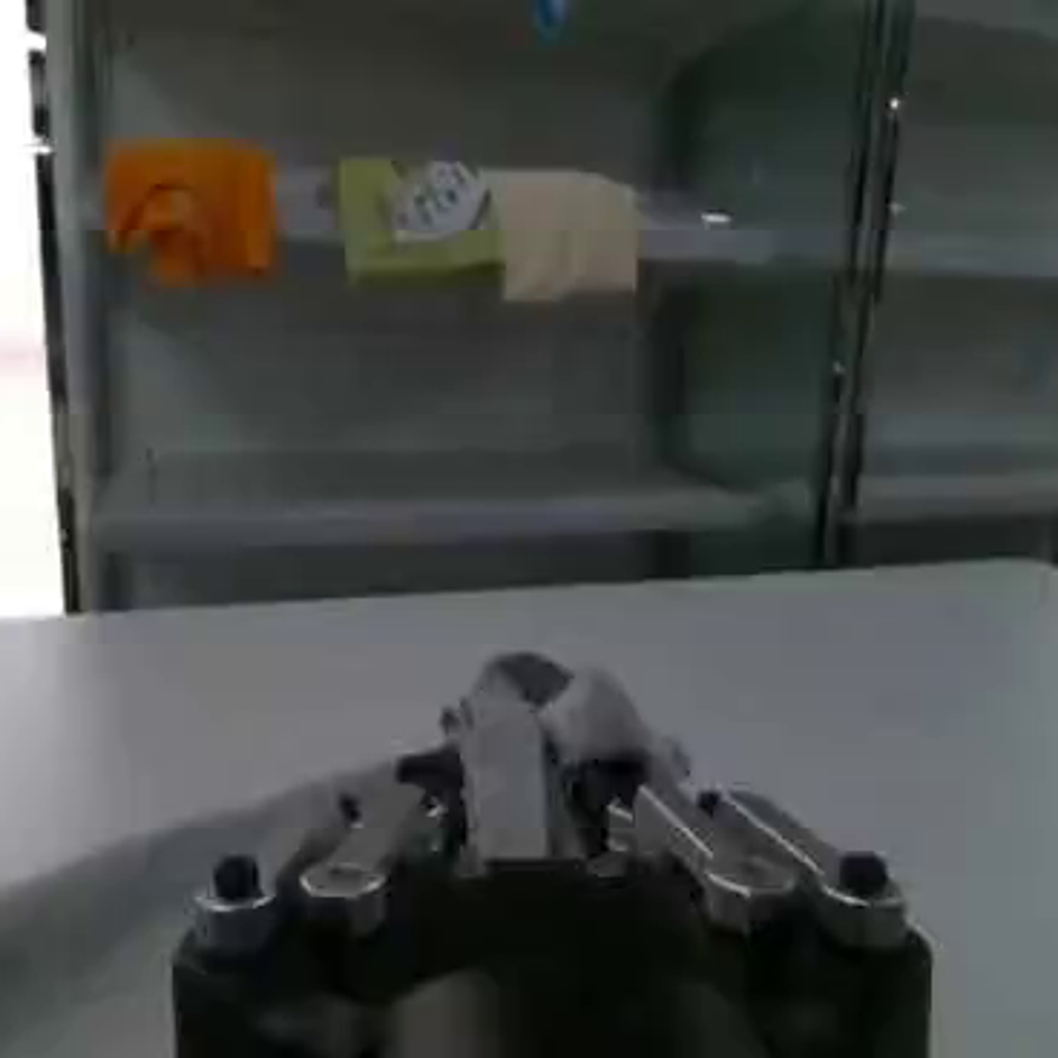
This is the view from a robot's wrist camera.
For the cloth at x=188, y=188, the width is 180 millimeters.
